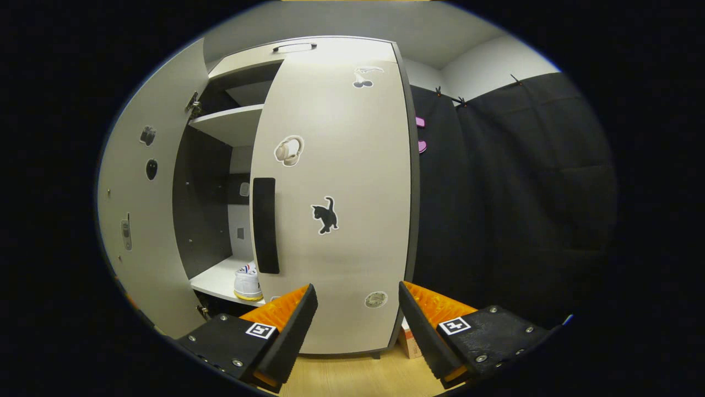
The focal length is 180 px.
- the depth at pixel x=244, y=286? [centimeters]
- approximately 26.1 cm
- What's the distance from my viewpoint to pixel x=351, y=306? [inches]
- approximately 10.2 in
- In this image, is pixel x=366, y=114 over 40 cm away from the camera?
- no
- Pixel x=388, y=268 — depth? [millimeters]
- approximately 270 mm
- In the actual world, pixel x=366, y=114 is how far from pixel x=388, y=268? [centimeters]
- approximately 29.0 cm
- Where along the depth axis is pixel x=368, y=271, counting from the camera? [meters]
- approximately 0.262 m
